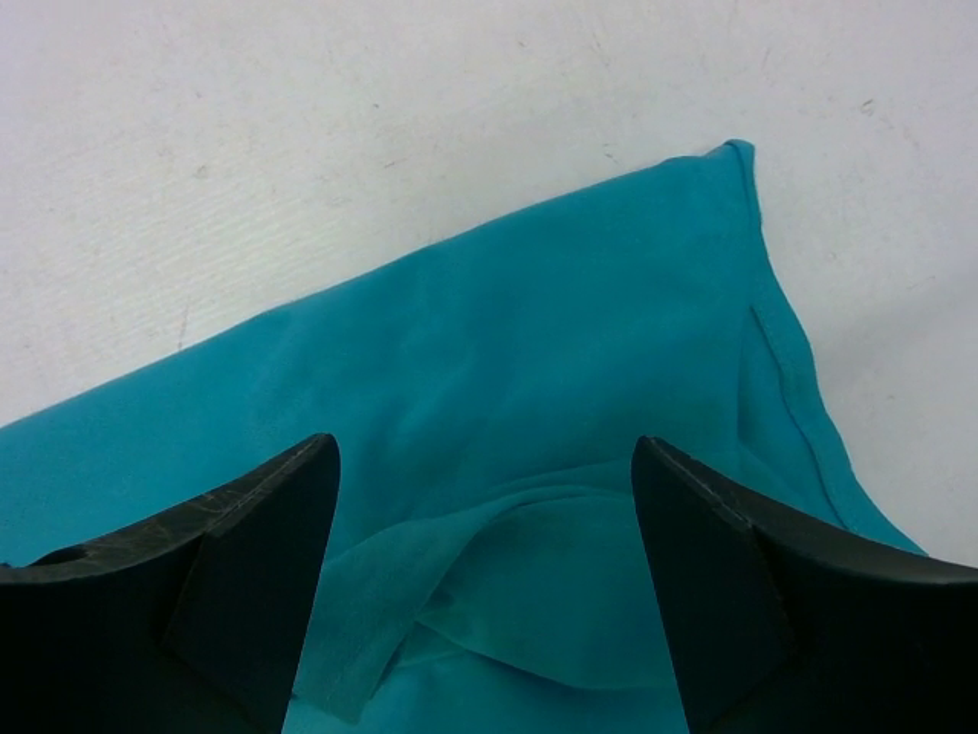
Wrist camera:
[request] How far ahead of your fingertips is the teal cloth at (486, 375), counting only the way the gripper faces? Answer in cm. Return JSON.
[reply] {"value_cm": 3.9}
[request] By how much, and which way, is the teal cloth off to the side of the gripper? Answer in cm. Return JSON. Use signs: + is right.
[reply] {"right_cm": 0.3}
